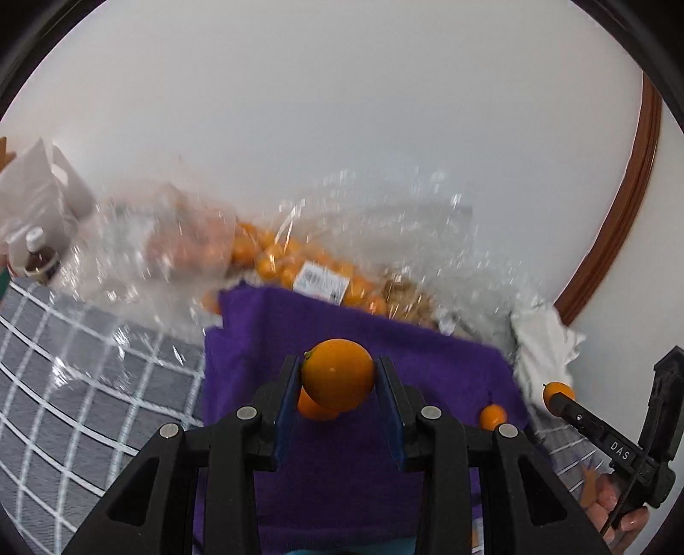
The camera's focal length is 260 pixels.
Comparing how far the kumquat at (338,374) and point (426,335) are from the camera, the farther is point (426,335).
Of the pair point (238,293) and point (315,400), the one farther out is point (238,293).
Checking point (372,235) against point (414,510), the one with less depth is point (414,510).
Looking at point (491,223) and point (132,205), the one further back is point (491,223).
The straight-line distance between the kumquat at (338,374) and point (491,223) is 0.420 m.
